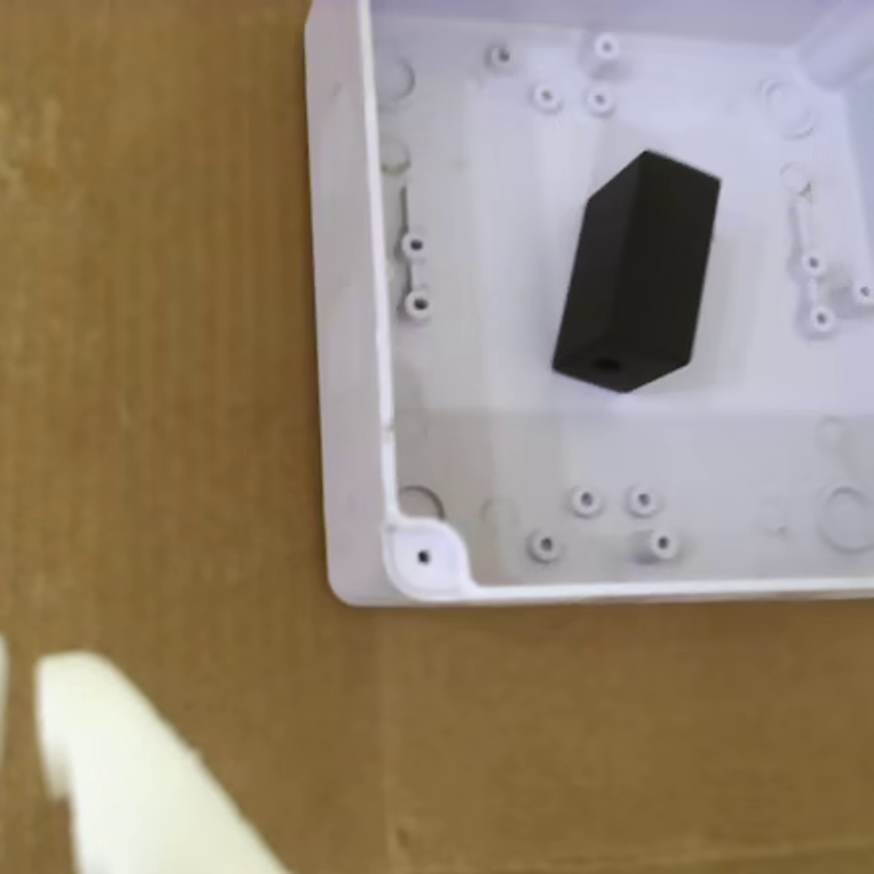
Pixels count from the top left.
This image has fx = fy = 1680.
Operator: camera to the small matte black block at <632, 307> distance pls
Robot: 22.9 cm
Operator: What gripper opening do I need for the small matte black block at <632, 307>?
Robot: 1.9 cm
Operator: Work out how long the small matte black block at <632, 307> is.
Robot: 3.4 cm
